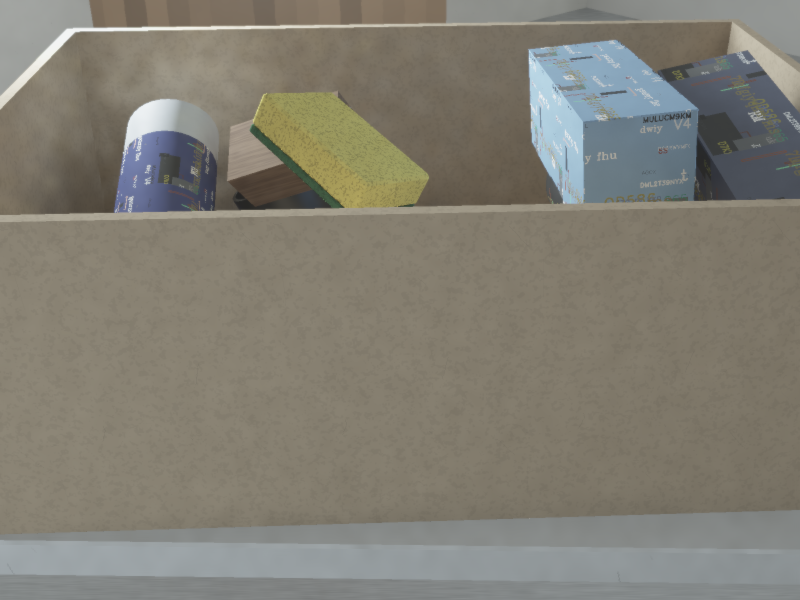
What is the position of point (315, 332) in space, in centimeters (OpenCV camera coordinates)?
(-4.8, 1.9, 55.7)

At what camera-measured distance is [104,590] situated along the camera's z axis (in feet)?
4.947

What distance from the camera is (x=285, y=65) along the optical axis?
0.874m

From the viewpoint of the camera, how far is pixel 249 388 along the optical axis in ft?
1.885

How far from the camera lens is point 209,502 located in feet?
2.025

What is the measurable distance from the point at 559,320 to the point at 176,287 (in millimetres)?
217

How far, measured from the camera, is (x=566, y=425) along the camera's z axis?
597mm

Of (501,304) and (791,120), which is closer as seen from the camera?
(501,304)

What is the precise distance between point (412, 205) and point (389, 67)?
241 millimetres

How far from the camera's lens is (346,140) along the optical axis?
0.661m

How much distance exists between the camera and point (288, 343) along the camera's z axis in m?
0.560

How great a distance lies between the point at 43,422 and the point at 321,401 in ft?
0.547

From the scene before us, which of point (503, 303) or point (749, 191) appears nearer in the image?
point (503, 303)

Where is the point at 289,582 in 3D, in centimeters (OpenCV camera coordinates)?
(-17.3, 44.2, 152.0)

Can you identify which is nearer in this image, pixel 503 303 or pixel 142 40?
pixel 503 303

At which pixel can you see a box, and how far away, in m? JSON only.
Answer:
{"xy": [610, 126], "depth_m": 0.587}

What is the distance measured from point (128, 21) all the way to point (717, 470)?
67.38 inches

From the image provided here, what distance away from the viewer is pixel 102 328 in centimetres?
55.0
